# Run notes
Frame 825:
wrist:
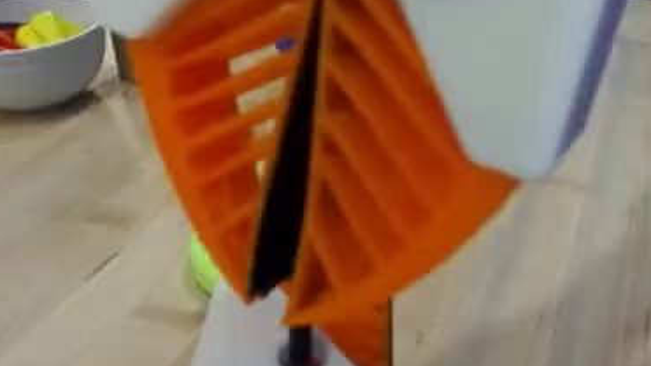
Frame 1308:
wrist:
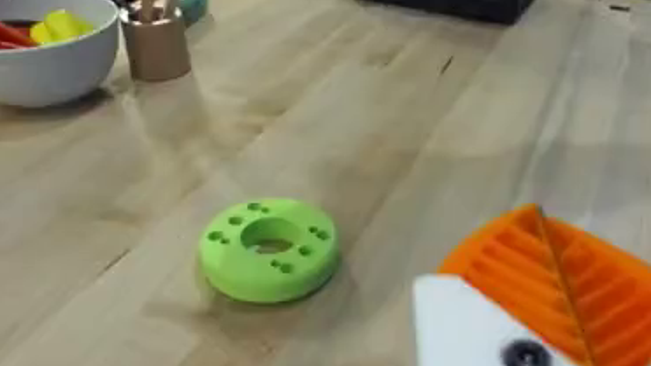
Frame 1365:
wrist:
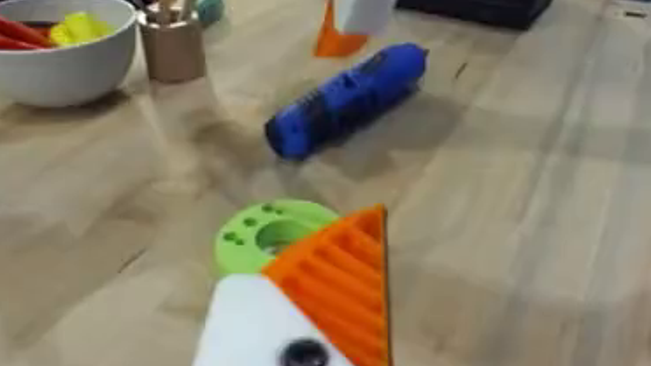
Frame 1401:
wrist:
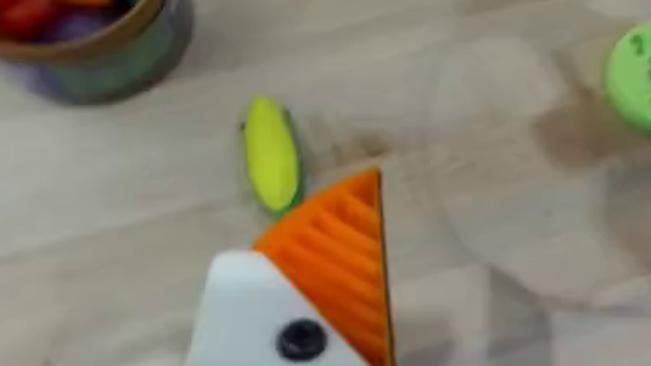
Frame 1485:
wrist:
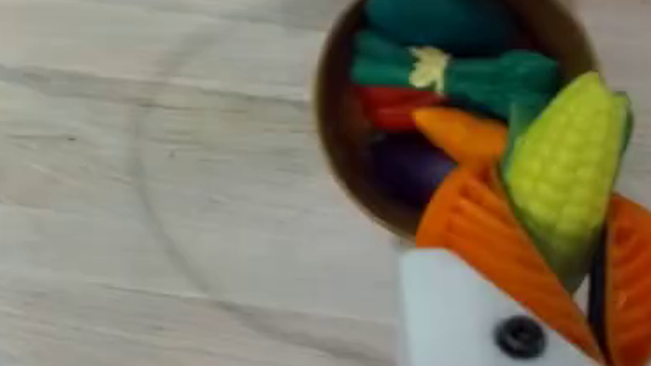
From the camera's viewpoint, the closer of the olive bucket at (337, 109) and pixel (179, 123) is the olive bucket at (337, 109).
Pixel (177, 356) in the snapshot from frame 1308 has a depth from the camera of 0.363 m.
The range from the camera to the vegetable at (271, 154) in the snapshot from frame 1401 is 0.432 m.
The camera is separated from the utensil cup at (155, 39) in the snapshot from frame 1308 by 0.633 m.
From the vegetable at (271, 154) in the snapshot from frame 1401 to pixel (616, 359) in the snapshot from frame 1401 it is 0.274 m.
